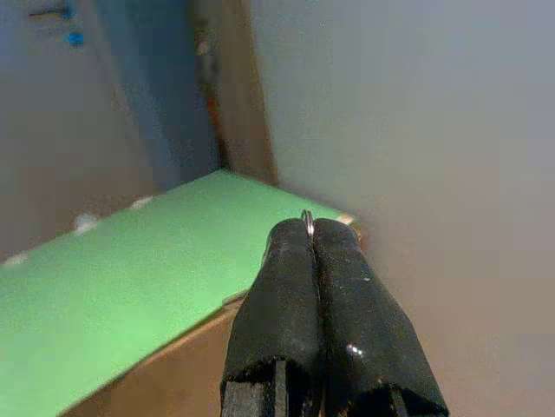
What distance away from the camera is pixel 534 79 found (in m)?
0.360

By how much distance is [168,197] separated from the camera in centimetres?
82.9

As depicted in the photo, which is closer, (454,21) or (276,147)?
(454,21)

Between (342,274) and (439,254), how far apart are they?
52.8 centimetres

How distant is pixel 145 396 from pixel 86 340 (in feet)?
0.351

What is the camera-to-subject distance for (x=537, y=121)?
37.3 cm

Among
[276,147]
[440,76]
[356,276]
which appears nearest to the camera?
[356,276]

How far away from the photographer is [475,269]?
0.501 metres

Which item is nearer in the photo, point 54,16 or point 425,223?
point 425,223

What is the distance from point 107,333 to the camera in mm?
459

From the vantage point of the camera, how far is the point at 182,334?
0.443 m

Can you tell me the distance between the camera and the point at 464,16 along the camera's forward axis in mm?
385

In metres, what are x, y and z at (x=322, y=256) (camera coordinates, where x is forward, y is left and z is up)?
(0.077, -0.009, -0.011)

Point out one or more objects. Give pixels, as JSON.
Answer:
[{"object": "thin metal ring", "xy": [308, 222]}]

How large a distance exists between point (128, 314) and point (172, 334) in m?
0.086

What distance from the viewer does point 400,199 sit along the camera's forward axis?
555mm

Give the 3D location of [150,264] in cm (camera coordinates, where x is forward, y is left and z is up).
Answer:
(58.4, 21.5, -9.4)

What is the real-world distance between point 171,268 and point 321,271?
533mm
